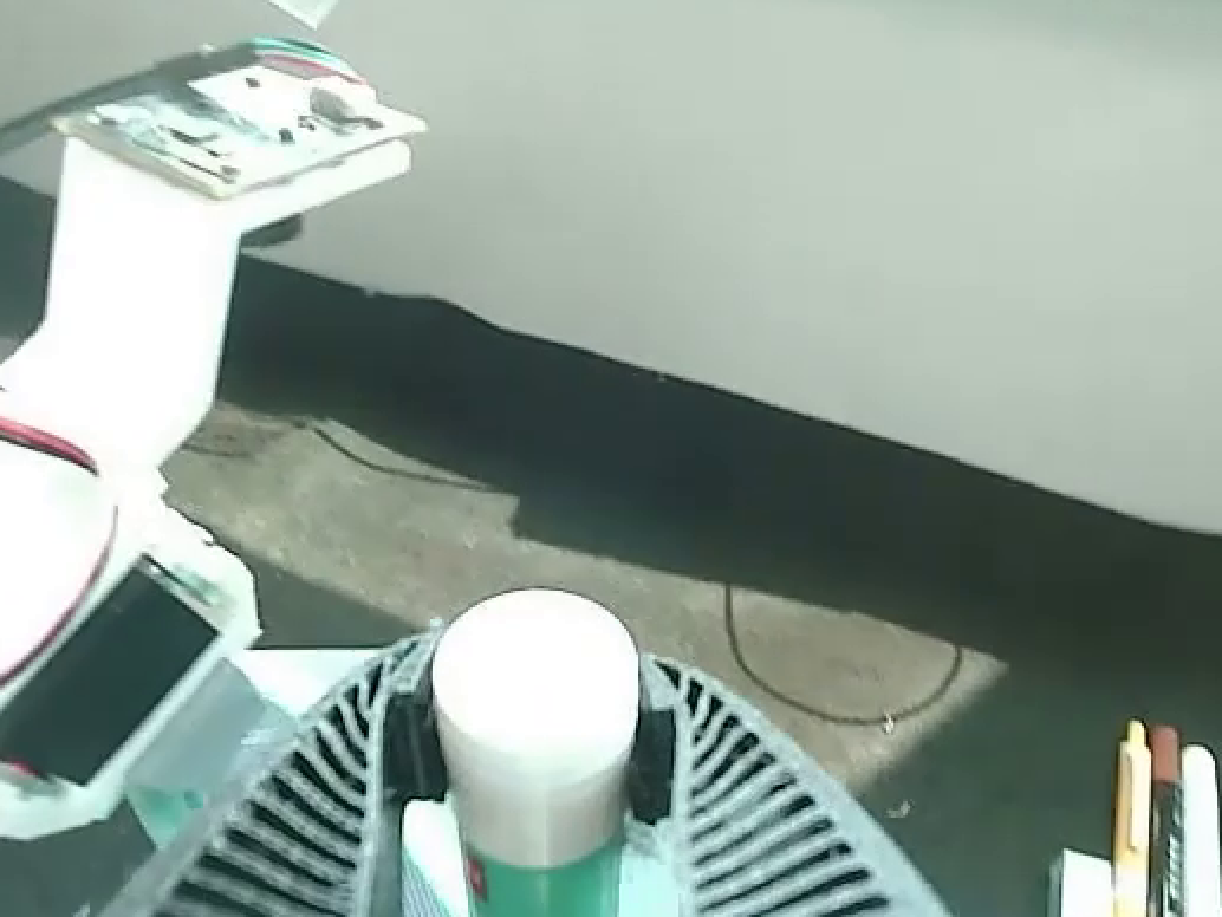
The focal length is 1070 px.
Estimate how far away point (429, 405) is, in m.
0.57
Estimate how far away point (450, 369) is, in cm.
59.4
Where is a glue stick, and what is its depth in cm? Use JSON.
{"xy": [537, 670], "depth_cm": 11.3}
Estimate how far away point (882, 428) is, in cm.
54.5
